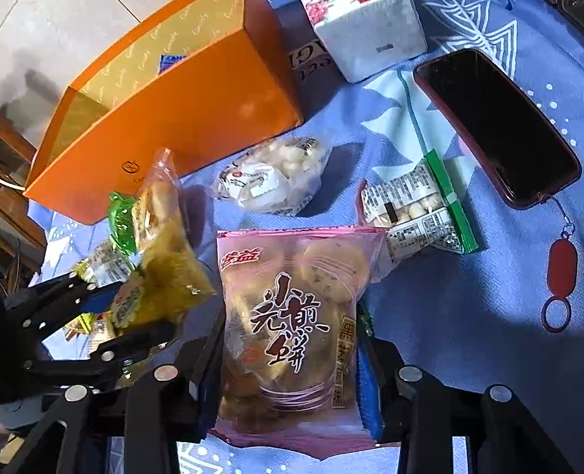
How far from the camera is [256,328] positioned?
98mm

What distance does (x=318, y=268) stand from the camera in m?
0.11

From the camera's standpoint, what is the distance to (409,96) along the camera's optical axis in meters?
0.24

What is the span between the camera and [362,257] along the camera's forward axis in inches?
4.88

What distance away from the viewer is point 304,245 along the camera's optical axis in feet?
0.41

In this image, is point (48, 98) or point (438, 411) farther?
point (48, 98)

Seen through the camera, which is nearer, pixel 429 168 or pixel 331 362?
pixel 331 362

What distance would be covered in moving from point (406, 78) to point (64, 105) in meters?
0.47

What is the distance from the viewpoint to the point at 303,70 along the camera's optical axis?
0.31 meters

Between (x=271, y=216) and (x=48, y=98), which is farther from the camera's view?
(x=48, y=98)

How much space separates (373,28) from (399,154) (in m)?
0.12

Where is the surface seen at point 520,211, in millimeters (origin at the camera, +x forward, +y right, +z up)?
(175, 160, 17)

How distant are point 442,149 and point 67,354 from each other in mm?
484

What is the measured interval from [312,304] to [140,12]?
1.944ft

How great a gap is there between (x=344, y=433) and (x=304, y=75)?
0.32 metres

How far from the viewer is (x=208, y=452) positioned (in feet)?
0.66

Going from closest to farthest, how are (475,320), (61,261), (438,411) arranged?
(438,411) → (475,320) → (61,261)

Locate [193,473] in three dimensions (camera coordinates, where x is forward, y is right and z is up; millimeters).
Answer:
(195, -81, -197)

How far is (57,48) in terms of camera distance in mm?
412

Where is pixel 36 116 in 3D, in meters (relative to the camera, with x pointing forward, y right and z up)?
(0.549, -0.645, 0.305)

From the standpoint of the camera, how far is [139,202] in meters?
0.28

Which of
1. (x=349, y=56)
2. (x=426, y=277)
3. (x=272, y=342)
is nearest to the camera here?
(x=272, y=342)

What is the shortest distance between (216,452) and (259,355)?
6.92 inches
